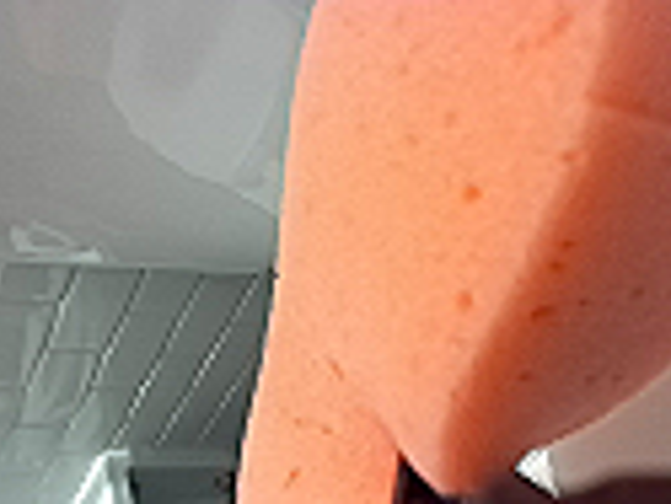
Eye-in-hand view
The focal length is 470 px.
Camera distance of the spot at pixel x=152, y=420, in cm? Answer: Depth: 85.4cm.
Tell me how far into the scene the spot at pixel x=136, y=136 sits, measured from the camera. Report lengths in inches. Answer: It's about 14.5in away.
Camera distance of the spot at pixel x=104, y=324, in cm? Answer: Maybe 69.7cm.
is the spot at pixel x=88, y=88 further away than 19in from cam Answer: no
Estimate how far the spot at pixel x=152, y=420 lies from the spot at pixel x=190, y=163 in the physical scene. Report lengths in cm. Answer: About 63.1cm, straight-line.
